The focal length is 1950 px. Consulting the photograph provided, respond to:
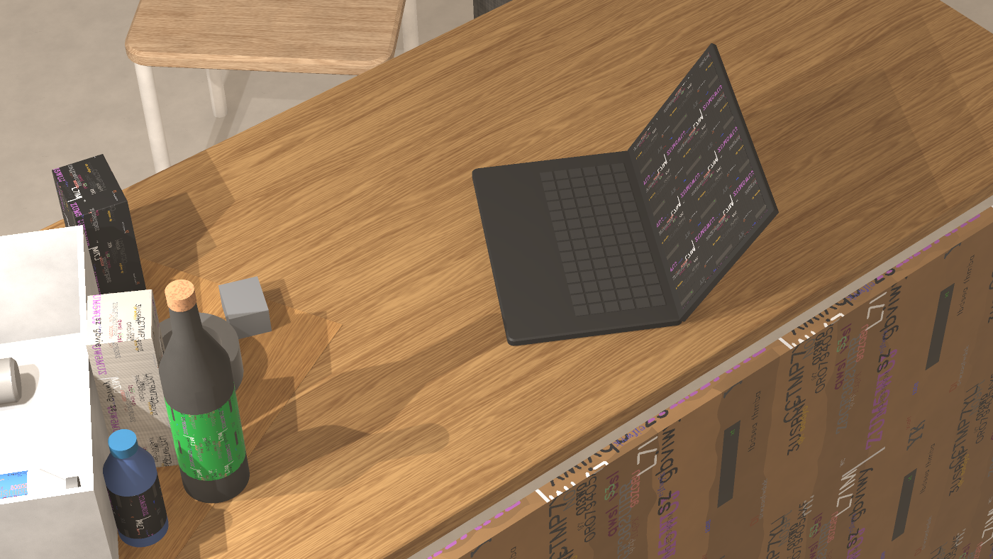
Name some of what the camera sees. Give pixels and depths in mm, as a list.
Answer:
- box (101, 223): 2305 mm
- bottle (201, 403): 2061 mm

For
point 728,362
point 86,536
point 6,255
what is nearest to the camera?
point 86,536

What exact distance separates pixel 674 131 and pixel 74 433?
2.738 ft

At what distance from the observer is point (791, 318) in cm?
239.4

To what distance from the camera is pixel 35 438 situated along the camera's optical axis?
7.374 ft

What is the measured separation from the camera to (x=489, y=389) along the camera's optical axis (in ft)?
7.514

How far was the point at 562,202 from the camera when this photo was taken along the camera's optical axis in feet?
8.192

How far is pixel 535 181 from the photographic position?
2528 mm

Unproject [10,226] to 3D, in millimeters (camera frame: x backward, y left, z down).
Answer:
(-3530, 882, -96)

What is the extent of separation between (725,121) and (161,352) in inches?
29.24

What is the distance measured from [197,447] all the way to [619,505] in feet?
1.515

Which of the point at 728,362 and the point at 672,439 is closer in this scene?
the point at 672,439

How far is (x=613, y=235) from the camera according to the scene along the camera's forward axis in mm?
2453

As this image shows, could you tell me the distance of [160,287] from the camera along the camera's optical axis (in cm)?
242.1

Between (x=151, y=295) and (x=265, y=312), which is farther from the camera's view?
(x=265, y=312)

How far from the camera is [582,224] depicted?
8.099 feet

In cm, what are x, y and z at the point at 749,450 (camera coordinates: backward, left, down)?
(-223.0, -29.0, 19.6)

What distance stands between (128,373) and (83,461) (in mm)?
176
